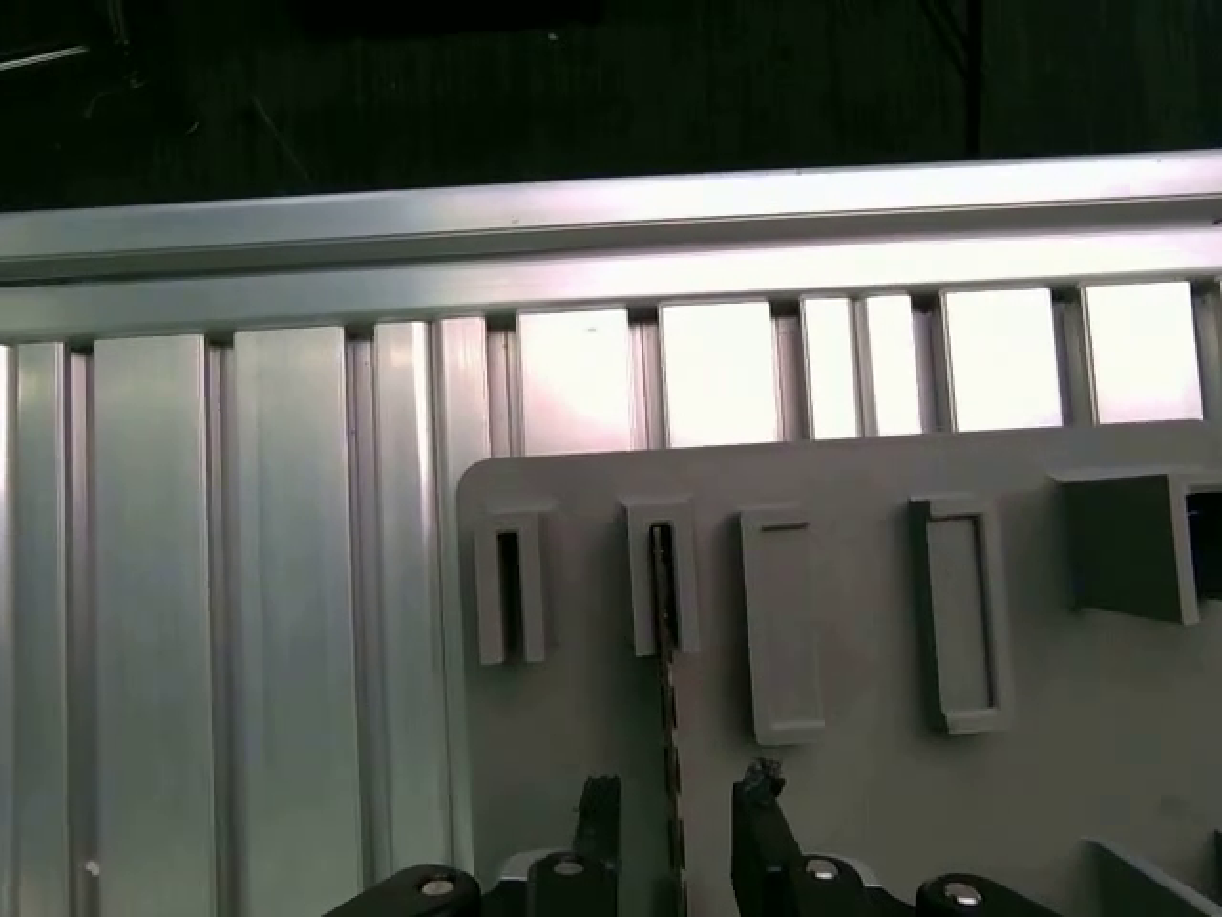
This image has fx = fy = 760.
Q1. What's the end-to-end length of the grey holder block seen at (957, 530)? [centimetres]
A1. 5.8 centimetres

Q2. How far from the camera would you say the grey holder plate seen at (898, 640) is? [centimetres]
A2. 19.7 centimetres

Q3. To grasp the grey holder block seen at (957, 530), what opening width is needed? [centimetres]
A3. 2.1 centimetres

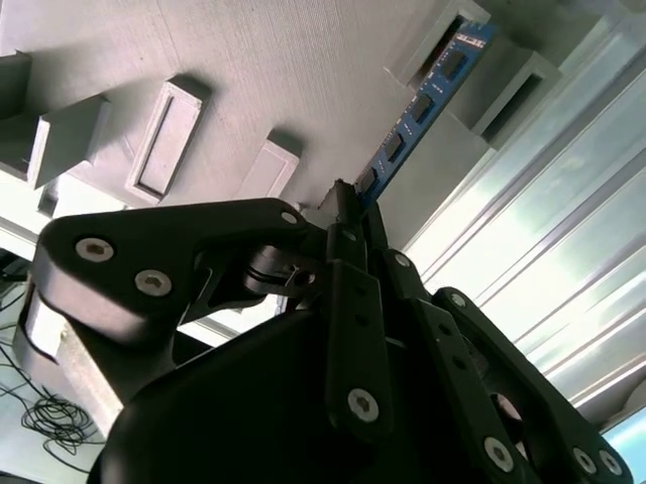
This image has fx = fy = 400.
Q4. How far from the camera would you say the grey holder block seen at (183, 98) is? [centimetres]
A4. 16.5 centimetres

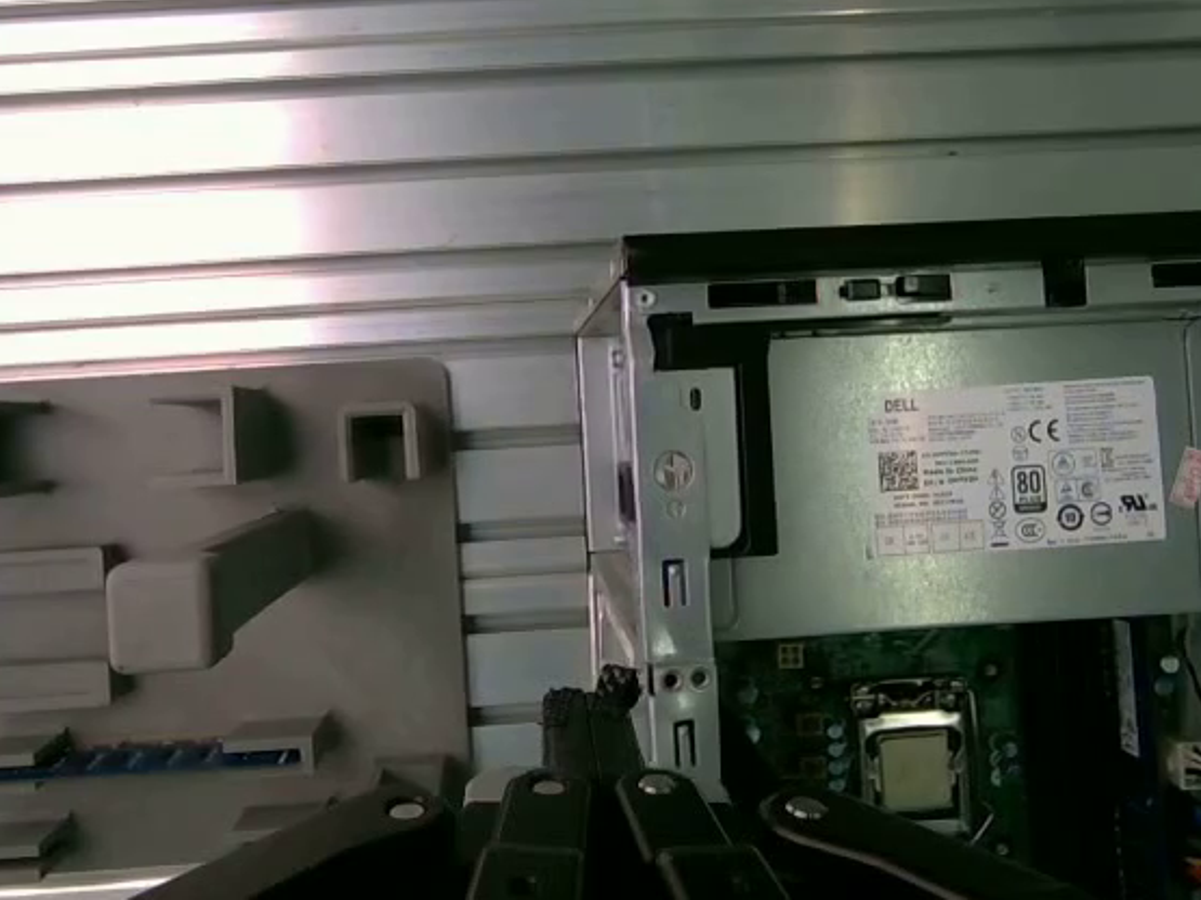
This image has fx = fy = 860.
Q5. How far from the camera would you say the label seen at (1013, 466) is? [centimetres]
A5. 21.9 centimetres

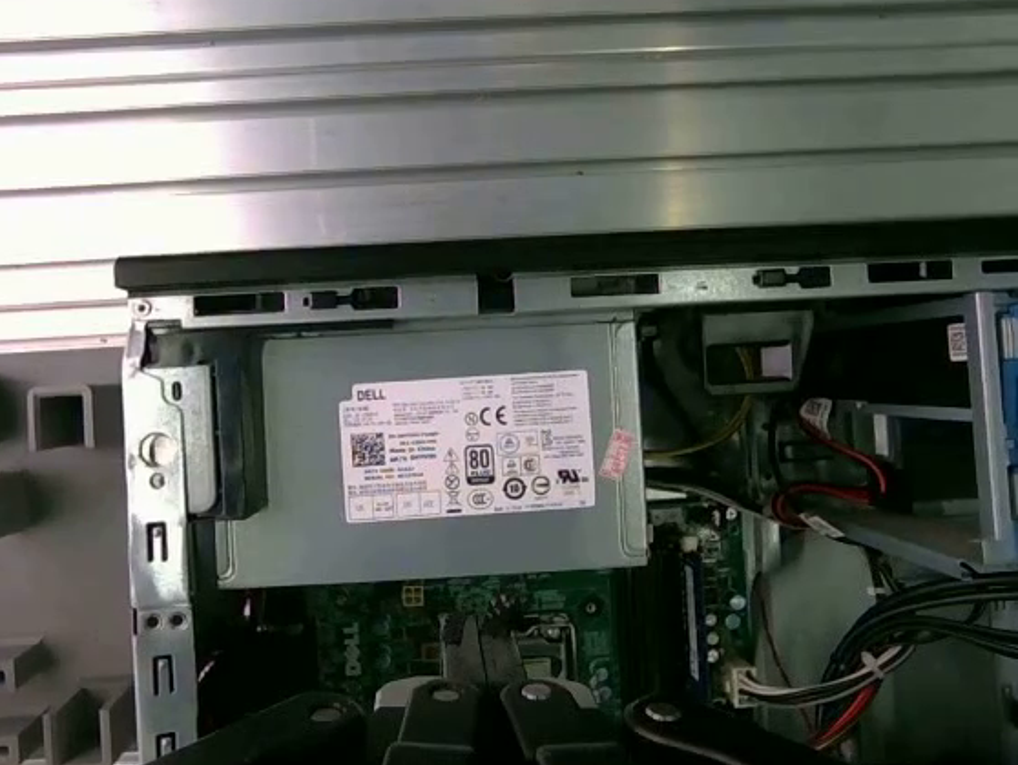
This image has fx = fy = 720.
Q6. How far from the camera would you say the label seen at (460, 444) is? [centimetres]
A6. 22.3 centimetres

